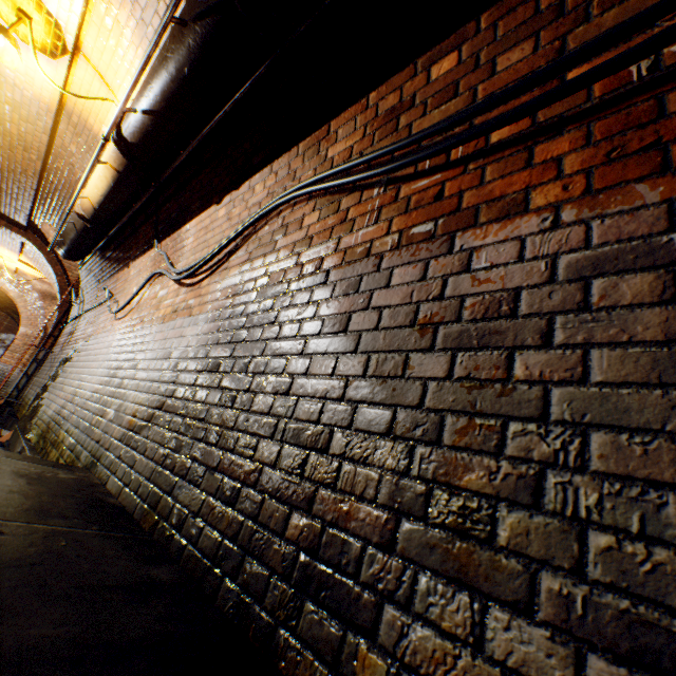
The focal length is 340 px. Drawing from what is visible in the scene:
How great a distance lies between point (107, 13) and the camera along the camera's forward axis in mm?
3281

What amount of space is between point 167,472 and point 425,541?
1.48 meters

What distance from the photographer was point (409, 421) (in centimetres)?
98

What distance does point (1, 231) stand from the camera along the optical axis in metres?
9.14

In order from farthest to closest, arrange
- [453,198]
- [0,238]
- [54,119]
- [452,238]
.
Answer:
[0,238]
[54,119]
[453,198]
[452,238]

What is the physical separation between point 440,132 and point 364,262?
608 mm

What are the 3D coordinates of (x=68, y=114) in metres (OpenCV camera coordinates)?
(-3.72, -3.08, 4.66)

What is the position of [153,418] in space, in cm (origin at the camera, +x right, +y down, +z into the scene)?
(-122, 53, 223)

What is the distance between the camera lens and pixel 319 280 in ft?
5.44

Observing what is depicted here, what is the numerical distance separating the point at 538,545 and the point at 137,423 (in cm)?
250

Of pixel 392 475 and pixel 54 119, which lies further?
pixel 54 119

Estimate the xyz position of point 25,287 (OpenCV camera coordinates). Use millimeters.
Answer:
(-11983, -1926, 12977)

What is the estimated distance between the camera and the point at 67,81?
414 centimetres

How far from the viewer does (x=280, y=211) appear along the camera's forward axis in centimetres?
232

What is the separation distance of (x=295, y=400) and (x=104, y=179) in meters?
3.85

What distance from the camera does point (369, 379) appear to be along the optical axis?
3.79 ft

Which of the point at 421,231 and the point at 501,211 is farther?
the point at 421,231

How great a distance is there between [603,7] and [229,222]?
257 cm

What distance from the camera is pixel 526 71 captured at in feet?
4.17

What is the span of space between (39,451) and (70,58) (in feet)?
14.8

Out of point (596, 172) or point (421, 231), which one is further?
point (421, 231)

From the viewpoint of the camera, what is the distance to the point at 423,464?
894 mm

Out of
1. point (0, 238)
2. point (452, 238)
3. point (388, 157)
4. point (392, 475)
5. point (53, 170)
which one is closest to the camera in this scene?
point (392, 475)
